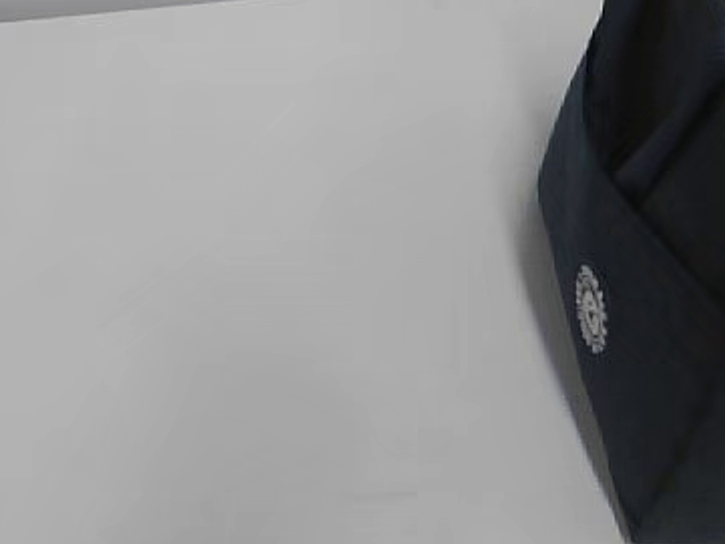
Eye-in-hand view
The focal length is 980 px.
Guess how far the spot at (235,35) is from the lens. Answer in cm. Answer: 60.4 cm.
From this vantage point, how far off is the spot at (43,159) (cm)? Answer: 54.2 cm.
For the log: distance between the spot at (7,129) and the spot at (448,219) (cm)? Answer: 26.4 cm.
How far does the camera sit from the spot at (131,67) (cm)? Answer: 59.2 cm.
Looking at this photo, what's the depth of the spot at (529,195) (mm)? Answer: 493 mm.
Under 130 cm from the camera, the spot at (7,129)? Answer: Yes.
